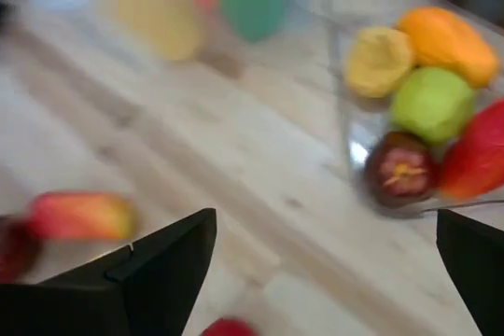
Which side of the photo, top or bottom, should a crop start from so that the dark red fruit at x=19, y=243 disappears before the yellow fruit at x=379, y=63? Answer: bottom
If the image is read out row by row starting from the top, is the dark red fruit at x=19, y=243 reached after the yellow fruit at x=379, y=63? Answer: yes
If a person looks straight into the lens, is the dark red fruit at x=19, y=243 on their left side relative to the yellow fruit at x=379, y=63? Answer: no
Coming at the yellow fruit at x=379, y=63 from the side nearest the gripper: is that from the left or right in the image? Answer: left
